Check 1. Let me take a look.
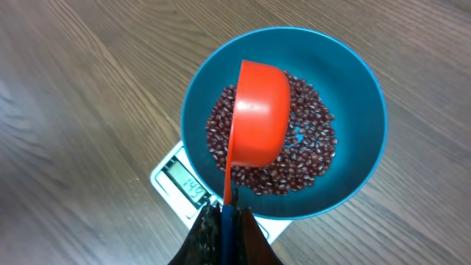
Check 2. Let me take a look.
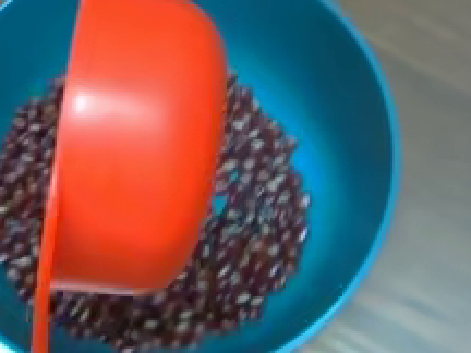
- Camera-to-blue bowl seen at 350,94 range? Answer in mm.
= 273
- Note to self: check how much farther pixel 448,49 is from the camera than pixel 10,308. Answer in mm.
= 121
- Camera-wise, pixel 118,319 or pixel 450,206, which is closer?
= pixel 118,319
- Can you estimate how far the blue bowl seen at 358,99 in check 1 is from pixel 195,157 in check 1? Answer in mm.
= 154
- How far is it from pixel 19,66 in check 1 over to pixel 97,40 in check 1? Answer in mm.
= 140
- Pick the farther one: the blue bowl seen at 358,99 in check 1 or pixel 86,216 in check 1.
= pixel 86,216 in check 1
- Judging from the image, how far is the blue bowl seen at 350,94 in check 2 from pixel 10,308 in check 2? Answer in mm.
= 148
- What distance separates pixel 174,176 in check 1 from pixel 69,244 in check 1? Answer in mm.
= 163
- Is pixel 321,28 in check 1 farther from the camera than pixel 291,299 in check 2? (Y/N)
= Y
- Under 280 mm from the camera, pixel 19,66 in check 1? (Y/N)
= N
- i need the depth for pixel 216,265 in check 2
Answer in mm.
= 288
